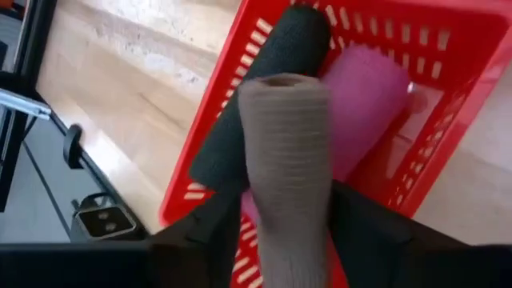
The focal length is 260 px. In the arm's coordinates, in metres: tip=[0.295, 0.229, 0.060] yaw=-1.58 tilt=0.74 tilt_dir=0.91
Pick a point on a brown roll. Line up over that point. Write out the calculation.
Brown roll: at (286, 152)
Where the gripper would land: (282, 189)
Offset right in the image ~ 0.016 m
Offset up in the image ~ 0.015 m
Image right, in the arm's axes = (cos(yaw), sin(yaw)) = (cos(-1.58), sin(-1.58)) = (-0.009, -1.000)
Image up, in the arm's axes = (-sin(yaw), cos(yaw)) = (1.000, -0.009)
Move = offset right * image right + offset up * image up = 0.016 * (-0.009, -1.000) + 0.015 * (1.000, -0.009) = (0.015, -0.016) m
Goal = tip + move = (0.295, 0.229) + (0.015, -0.016) = (0.310, 0.213) m
Distance to move = sqrt(0.015**2 + (-0.016)**2) = 0.022 m
Already lined up (within 0.02 m)? 0.022 >= 0.02, so no
